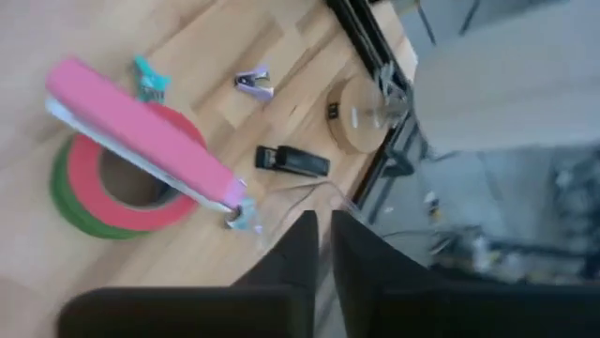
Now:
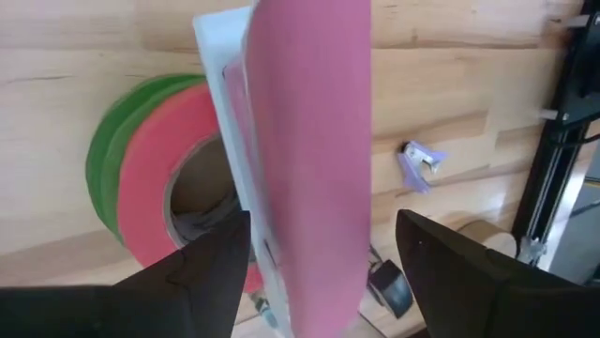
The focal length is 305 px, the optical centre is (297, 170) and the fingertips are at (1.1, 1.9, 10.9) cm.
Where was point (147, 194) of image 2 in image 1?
[97, 194]
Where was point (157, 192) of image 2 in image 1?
[102, 191]
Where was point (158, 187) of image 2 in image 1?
[100, 188]
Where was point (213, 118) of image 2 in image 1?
[94, 143]
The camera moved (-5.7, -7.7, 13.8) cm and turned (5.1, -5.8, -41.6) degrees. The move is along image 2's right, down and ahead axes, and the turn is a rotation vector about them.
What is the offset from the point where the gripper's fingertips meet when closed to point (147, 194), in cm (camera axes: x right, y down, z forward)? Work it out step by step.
Same point in image 1: (97, 194)
Lens distortion: small
Without the rotation = (97, 194) rotated by (-5.1, 5.8, 41.6) degrees = (160, 97)
Shift in y = 97 − 194 = -97 px
Pixels from centre = 97 − 170 = -73 px
Depth = (focal length × move down − pixels from centre × move ahead) ÷ shift = (305 × (-7.7) − (-73) × 13.8) ÷ (-97) = (-2348.5 − (-1007.4)) ÷ (-97) = -1341.1 ÷ (-97) = 13.8 cm
Right of the camera = (x − centre x) × depth ÷ focal length = (147 − 297) × 13.8 ÷ 305 = -6.8 cm
Down from the camera = (y − centre y) × depth ÷ focal length = (194 − 170) × 13.8 ÷ 305 = 1.1 cm
From the fingertips = (right, down, depth) − fingertips = (-6.8, 1.1, 13.8) − (1.1, 1.9, 10.9) = (-7.9, -0.8, 2.9) cm
Is that point where the fingertips would close? no
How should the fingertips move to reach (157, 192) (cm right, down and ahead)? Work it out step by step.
Same point in image 1: (102, 191)
Lens distortion: small
Without the rotation = (102, 191) rotated by (-5.1, 5.8, 41.6) degrees = (166, 98)
Shift in y = 98 − 192 = -94 px
Pixels from centre = 98 − 170 = -72 px
Depth = (focal length × move down − pixels from centre × move ahead) ÷ shift = (305 × (-7.7) − (-72) × 13.8) ÷ (-94) = (-2348.5 − (-993.6)) ÷ (-94) = -1354.9 ÷ (-94) = 14.4 cm
Right of the camera = (x − centre x) × depth ÷ focal length = (157 − 297) × 14.4 ÷ 305 = -6.6 cm
Down from the camera = (y − centre y) × depth ÷ focal length = (192 − 170) × 14.4 ÷ 305 = 1.0 cm
From the fingertips = (right, down, depth) − fingertips = (-6.6, 1.0, 14.4) − (1.1, 1.9, 10.9) = (-7.7, -0.9, 3.5) cm
Is that point where the fingertips would close? no
